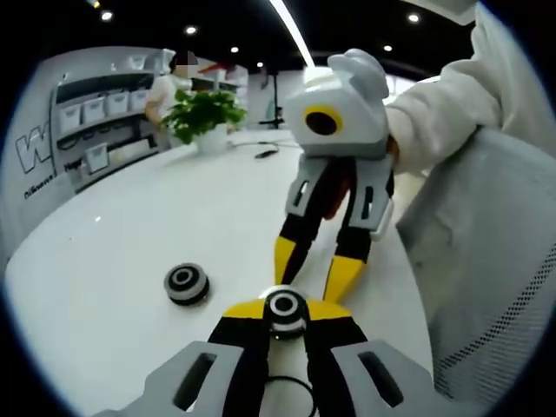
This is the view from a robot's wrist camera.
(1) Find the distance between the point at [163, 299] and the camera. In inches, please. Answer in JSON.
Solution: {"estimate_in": 5.3}
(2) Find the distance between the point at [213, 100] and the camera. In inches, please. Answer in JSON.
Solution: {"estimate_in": 22.9}
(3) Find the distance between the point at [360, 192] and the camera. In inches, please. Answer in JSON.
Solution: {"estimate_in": 5.1}
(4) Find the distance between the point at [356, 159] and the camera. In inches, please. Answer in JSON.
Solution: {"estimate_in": 5.4}
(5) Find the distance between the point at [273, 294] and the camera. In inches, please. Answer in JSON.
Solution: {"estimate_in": 5.2}
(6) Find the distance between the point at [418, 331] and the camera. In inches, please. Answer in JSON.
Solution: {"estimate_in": 3.9}
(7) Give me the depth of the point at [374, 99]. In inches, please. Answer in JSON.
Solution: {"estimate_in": 4.1}
